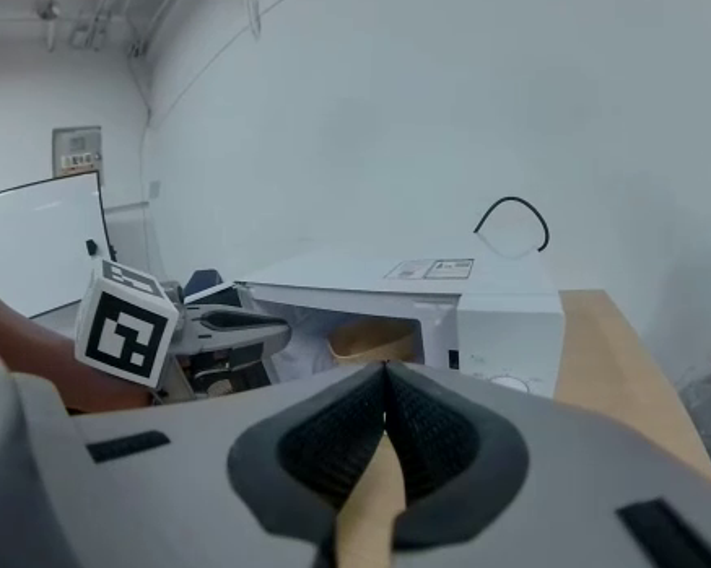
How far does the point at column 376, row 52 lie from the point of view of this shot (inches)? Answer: About 23 inches
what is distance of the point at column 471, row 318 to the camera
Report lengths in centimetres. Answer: About 18 centimetres
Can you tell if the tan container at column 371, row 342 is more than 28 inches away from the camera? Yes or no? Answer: No
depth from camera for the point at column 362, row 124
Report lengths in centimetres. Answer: About 70 centimetres
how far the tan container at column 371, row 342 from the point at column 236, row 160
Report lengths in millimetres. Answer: About 1140 millimetres
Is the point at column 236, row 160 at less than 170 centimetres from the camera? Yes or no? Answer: Yes
